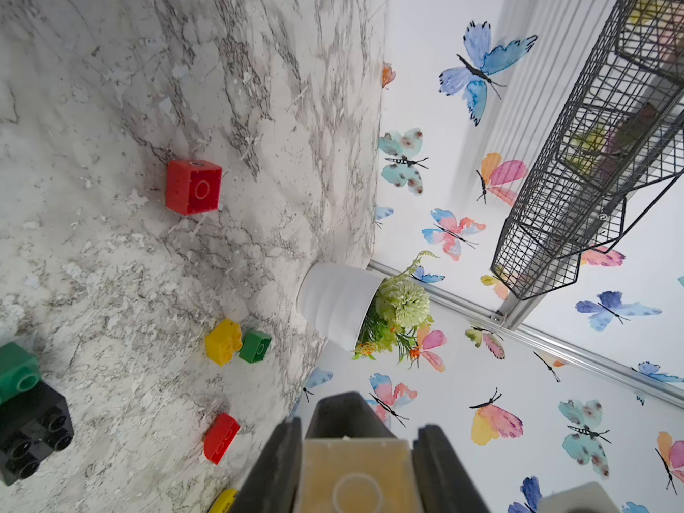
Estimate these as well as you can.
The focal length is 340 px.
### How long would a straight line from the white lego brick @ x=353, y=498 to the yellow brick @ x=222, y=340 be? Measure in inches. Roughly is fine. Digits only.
13

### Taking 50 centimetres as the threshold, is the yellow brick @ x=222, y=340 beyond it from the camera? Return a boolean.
false

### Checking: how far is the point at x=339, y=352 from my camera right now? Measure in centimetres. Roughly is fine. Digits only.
86

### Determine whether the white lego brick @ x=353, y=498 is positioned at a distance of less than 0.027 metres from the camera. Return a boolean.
false

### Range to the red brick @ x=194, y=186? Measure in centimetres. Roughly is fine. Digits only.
24

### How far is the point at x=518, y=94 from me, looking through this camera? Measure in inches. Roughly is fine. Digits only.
19

